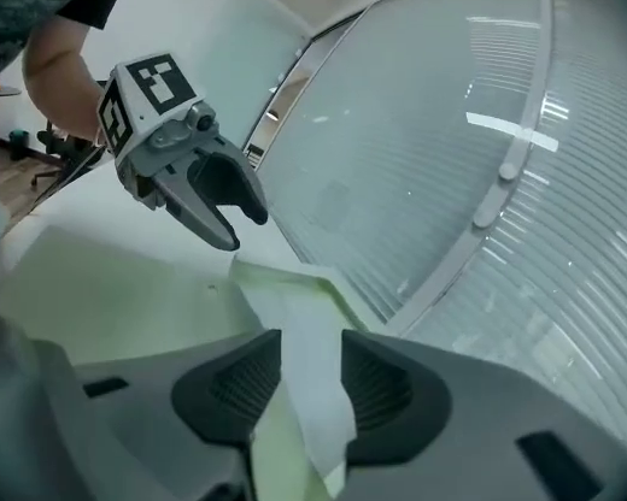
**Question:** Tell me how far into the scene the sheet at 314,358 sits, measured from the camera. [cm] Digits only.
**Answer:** 24.5

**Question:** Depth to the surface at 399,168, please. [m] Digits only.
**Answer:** 0.403

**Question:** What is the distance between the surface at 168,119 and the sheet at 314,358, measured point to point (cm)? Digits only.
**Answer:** 33.2

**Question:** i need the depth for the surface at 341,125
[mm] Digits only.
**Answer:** 573

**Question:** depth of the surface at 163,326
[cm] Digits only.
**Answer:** 16.8

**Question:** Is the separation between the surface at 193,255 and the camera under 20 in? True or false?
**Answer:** True.

